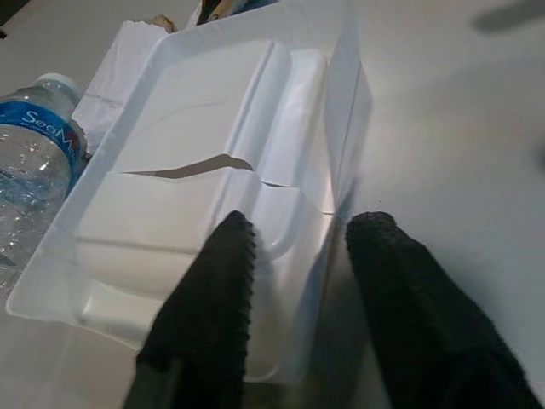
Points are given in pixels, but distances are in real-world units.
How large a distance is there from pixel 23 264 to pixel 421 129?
0.171 m

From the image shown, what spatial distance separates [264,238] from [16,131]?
0.467ft

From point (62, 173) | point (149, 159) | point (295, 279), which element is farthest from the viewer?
point (62, 173)

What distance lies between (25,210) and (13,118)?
4.8 centimetres

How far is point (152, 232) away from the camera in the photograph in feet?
0.371

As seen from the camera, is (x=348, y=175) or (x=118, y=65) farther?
(x=118, y=65)

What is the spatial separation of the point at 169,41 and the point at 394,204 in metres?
0.147

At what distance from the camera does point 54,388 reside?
0.141 metres

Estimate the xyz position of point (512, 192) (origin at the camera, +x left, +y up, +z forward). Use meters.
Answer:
(-0.074, 0.004, 0.109)

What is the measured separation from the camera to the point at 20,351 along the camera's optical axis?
0.157 meters

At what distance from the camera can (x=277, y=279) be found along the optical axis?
0.102 m

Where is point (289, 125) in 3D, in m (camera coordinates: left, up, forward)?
(-0.005, 0.028, 0.125)

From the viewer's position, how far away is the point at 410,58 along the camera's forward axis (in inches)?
5.97

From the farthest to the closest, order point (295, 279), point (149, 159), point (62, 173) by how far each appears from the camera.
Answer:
point (62, 173) → point (149, 159) → point (295, 279)

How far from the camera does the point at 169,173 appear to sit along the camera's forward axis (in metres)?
0.125

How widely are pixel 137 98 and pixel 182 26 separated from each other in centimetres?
11.4

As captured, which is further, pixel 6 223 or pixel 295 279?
pixel 6 223

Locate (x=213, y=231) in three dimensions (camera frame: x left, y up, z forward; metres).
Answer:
(0.019, -0.008, 0.105)

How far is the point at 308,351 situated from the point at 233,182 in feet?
0.188

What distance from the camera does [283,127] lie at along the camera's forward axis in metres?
0.125

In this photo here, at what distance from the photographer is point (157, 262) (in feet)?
0.353

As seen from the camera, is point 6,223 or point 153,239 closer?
point 153,239

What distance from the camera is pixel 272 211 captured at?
11.2 centimetres
